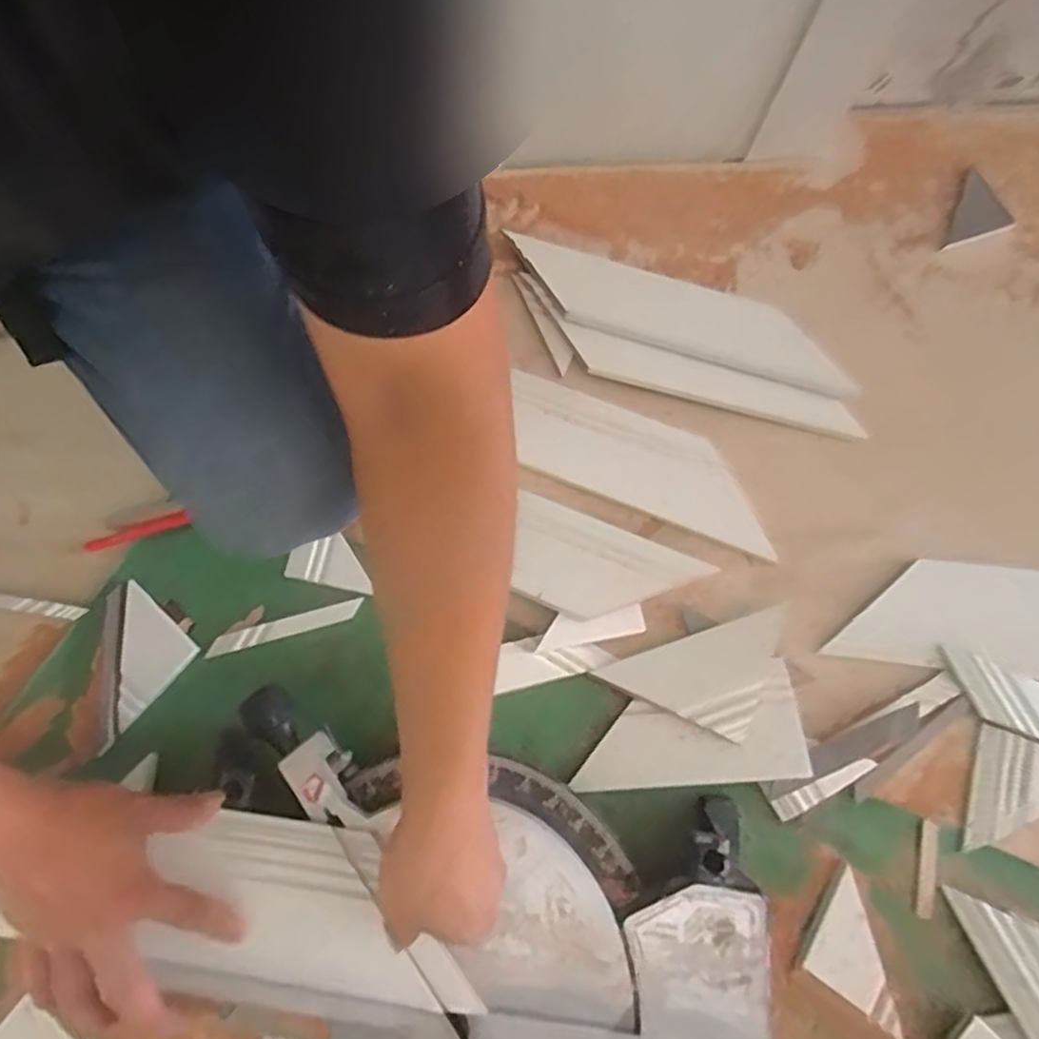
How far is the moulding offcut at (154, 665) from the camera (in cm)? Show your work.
Edge pixels: (127, 580), (127, 729)
Physical span ~ 13.8 cm
Apparent span = 729 - 580 = 149 px
Focal length ~ 680 px
Depth = focal length * physical span / apparent span = 680 * 13.8 / 149 = 63.0 cm
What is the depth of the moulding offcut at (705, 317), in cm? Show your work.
Edge pixels: (509, 236), (858, 394)
Physical span ~ 41.2 cm
Apparent span = sqrt((858 - 509)**2 + (394 - 236)**2) = 383 px
Depth = focal length * physical span / apparent span = 680 * 41.2 / 383 = 73.1 cm
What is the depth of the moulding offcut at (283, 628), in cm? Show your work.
Edge pixels: (209, 648), (360, 607)
Physical span ~ 14.6 cm
Apparent span = sqrt((360 - 209)**2 + (648 - 607)**2) = 156 px
Depth = focal length * physical span / apparent span = 680 * 14.6 / 156 = 63.6 cm
